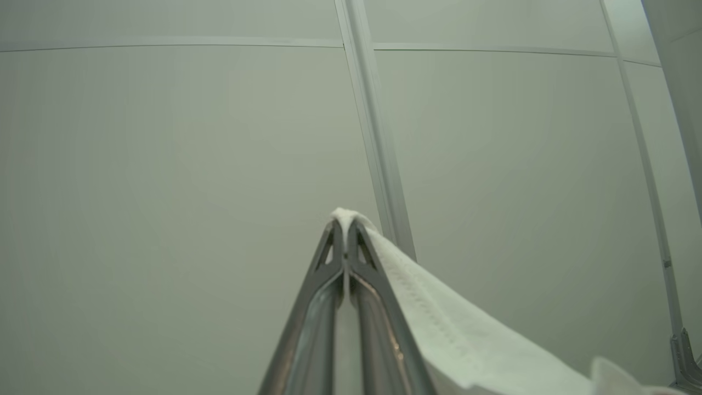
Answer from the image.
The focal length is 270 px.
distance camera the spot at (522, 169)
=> about 55.1cm
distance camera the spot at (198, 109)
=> about 38.8cm
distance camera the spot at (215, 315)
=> about 36.4cm
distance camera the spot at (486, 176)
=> about 52.2cm
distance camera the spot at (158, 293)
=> about 34.6cm
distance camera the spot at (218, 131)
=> about 39.3cm
